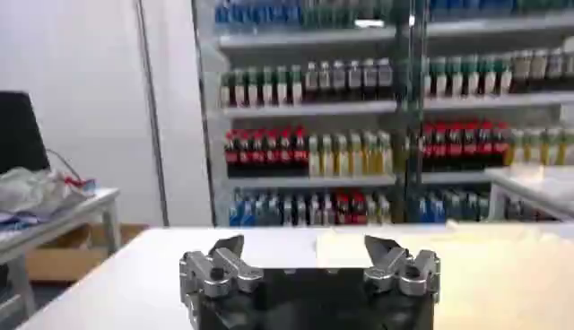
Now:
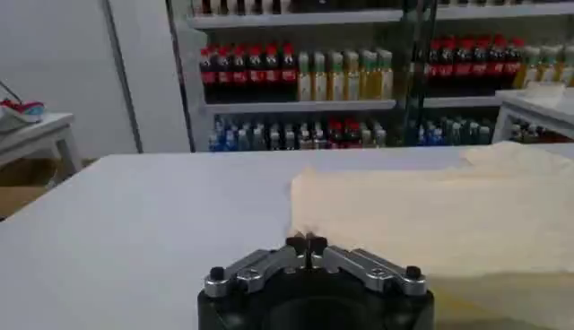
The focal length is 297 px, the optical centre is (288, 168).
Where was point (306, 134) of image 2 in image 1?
[316, 205]
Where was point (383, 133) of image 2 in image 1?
[387, 205]
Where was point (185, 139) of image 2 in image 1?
[208, 209]
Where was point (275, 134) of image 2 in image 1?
[289, 207]
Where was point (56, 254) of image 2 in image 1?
[119, 307]
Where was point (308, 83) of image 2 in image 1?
[317, 162]
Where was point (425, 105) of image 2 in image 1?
[423, 181]
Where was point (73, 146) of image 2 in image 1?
[115, 216]
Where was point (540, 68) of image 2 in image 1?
[527, 148]
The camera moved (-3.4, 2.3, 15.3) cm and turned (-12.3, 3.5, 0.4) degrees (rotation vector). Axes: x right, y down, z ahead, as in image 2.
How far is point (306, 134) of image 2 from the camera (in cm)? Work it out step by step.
In image 1: (316, 205)
Lens distortion: small
Without the rotation = (316, 205) rotated by (12.3, -3.5, -0.4) degrees = (298, 141)
Disparity in x = 298 - 306 = -8 px, too small to triangulate
Estimated depth ≈ 139.7 cm
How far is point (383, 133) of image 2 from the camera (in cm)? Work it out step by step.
In image 1: (387, 205)
Lens distortion: small
Without the rotation = (387, 205) rotated by (12.3, -3.5, -0.4) degrees = (367, 140)
Disparity in x = 367 - 383 = -16 px
Pixels from centre = 367 - 288 = 79 px
Depth = (focal length × move right - pixels from centre × move ahead) / disparity = (297 × (-3.4) - 79 × 15.3) / (-16) = (-1009.8 - 1208.7) / (-16) = -2218.5 / (-16) = 138.7 cm
